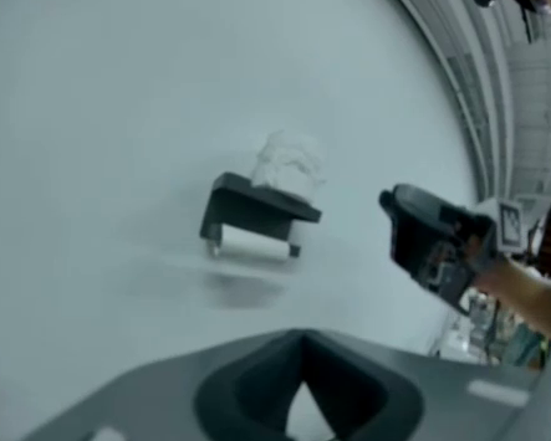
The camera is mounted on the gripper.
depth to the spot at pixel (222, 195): 31.9cm.
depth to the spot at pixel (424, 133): 72.8cm.
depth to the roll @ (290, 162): 27.1cm.
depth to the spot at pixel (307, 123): 40.3cm.
